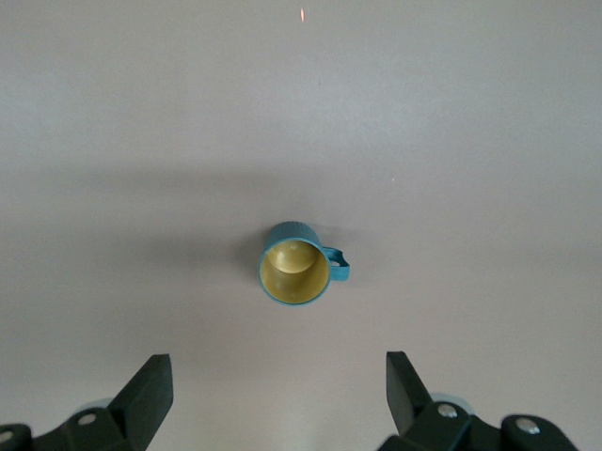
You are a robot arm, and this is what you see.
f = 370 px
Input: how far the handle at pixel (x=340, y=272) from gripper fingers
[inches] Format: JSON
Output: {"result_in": 10.4}
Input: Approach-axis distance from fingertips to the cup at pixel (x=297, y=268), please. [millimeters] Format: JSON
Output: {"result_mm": 330}
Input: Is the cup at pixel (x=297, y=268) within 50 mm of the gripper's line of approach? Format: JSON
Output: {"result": true}
